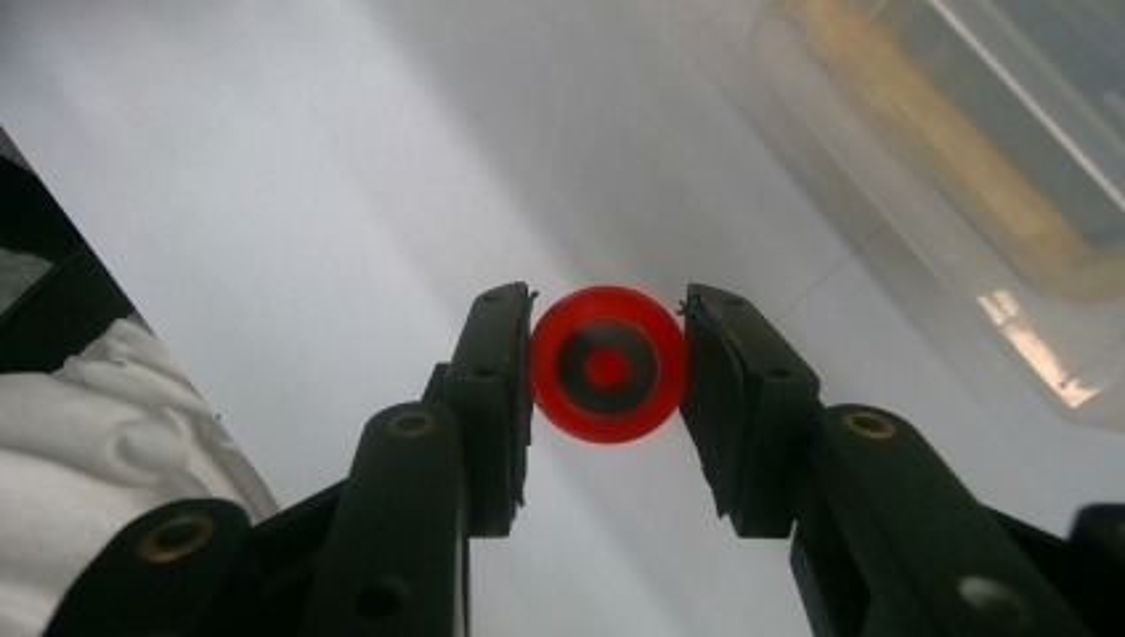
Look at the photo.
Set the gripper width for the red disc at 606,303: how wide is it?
0.9in.

